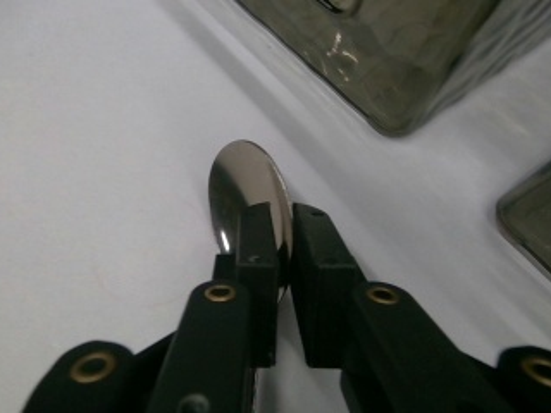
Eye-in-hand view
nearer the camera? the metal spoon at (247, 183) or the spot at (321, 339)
The spot at (321, 339).
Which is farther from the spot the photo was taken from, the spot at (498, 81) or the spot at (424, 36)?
The spot at (498, 81).
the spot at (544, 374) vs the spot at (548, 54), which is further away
The spot at (548, 54).
